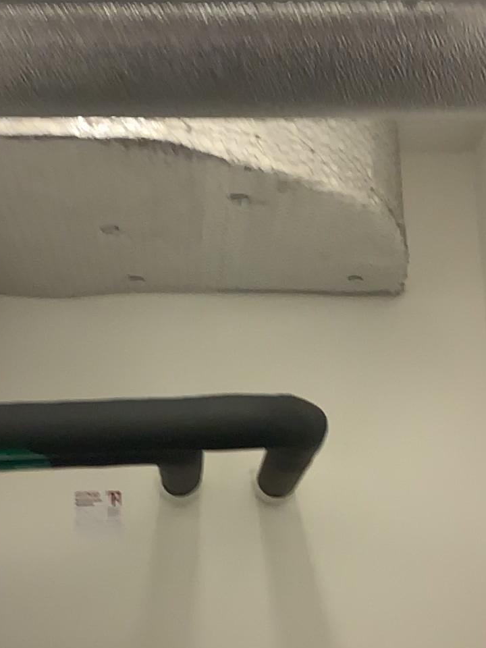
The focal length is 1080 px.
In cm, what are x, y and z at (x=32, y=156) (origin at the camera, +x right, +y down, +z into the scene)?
(-32, -25, 166)

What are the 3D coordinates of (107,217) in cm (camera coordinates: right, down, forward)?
(-24, -19, 190)

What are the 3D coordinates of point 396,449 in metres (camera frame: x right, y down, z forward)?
(0.33, 0.27, 2.32)

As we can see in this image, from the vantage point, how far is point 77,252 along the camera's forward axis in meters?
2.09

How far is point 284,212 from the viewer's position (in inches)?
75.3

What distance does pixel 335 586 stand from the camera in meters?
2.23

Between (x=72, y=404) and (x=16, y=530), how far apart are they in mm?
762

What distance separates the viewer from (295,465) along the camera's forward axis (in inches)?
64.6

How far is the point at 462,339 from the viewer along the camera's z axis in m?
2.40

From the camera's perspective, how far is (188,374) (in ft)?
7.54

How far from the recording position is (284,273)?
2.24 meters

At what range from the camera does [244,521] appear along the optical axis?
224 centimetres

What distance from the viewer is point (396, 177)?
2502 mm
